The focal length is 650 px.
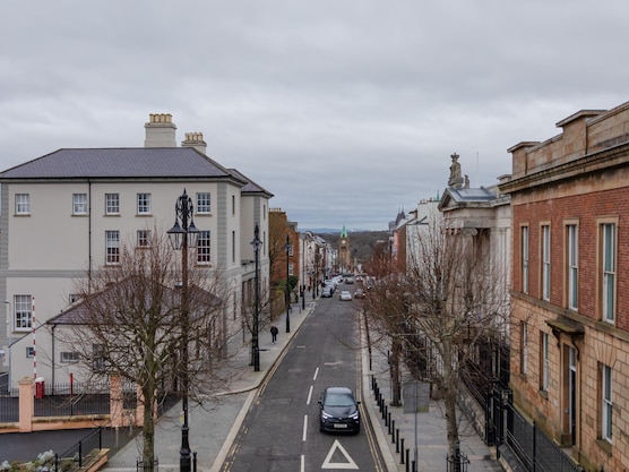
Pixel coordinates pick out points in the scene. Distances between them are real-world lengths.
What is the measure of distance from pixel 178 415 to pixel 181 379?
7.97 metres

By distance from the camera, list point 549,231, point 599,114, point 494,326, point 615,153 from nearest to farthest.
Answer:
point 615,153 → point 599,114 → point 549,231 → point 494,326

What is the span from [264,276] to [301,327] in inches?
213

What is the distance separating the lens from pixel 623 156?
13.7 metres

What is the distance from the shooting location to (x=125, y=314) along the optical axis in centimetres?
2047

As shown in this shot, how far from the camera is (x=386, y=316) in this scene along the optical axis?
26063 millimetres

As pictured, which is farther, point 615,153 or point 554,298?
point 554,298

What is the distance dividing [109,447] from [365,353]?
72.2 feet

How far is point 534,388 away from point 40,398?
71.8ft

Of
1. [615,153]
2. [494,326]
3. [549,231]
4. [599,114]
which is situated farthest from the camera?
[494,326]

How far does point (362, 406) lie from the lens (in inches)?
1119

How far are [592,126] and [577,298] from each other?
4.65 meters

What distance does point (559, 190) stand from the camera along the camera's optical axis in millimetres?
18754

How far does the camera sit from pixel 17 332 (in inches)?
1431

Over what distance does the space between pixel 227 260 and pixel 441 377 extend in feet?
75.8

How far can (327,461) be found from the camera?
20699 millimetres

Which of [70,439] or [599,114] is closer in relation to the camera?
[599,114]

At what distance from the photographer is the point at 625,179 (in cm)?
1413

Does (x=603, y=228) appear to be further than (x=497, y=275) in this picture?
No

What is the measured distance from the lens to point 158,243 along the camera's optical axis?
87.9 feet

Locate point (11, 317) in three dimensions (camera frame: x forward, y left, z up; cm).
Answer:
(3687, 1703, -459)

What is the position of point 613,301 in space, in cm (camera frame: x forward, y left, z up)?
(1504, -698, -153)

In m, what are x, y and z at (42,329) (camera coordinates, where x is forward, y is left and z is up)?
(31.81, 13.22, -4.56)
